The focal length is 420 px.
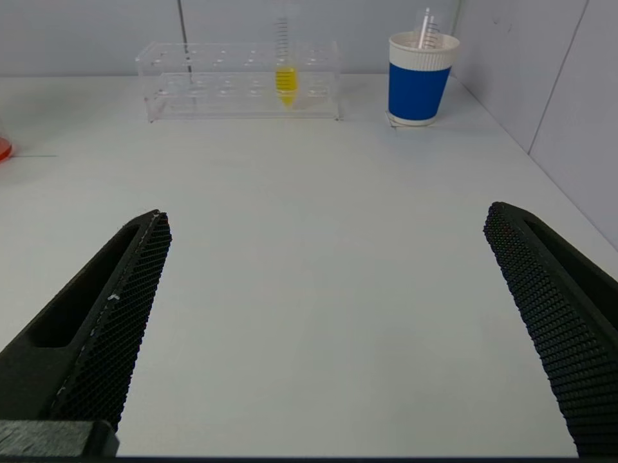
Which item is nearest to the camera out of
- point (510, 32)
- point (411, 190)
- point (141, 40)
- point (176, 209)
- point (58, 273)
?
point (58, 273)

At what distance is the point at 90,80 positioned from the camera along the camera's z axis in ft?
2.061

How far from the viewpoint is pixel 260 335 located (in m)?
0.261

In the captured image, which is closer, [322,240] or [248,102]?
[322,240]

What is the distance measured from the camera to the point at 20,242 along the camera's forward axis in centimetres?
32.8

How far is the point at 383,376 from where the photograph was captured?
241 millimetres

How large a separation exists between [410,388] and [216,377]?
0.360 feet

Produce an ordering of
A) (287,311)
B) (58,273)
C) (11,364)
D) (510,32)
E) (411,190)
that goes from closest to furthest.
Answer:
(11,364), (287,311), (58,273), (411,190), (510,32)

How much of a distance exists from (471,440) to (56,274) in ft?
0.954

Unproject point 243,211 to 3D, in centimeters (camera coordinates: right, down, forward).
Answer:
(-5.8, -1.8, 36.7)

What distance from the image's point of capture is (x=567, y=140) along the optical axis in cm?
39.5

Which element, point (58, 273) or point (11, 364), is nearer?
point (11, 364)

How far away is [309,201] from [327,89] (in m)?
0.218

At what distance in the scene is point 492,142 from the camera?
0.479m

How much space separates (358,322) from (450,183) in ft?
0.658

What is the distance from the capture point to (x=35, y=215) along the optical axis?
356mm

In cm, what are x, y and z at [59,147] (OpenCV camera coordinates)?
(-27.8, -9.3, 45.6)

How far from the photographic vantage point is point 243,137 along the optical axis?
1.570ft

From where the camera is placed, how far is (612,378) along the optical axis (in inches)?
2.94

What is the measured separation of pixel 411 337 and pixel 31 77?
70.0 centimetres

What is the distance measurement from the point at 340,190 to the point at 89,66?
497 mm

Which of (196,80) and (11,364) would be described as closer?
(11,364)

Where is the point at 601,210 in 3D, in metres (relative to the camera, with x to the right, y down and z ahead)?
(0.242, -0.017, 0.353)
